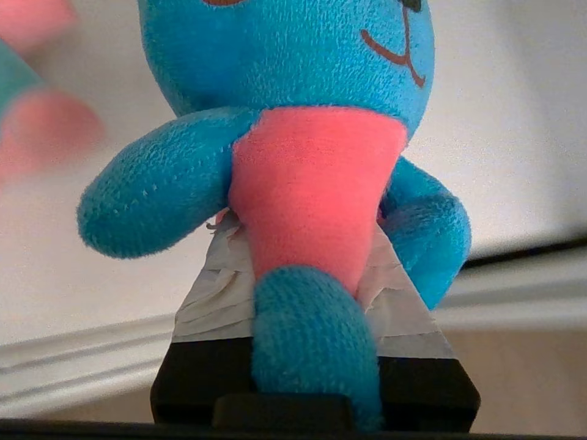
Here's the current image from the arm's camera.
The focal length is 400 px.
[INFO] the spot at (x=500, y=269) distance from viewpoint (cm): 55.6
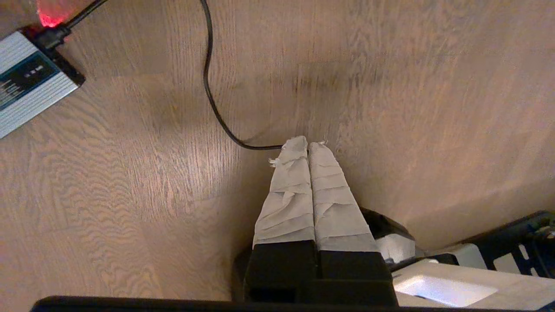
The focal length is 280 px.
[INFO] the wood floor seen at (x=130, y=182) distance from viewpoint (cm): 61.5
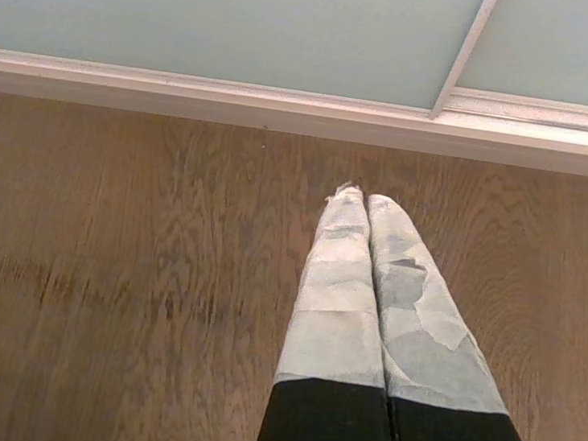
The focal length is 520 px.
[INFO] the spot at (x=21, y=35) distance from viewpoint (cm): 68.4
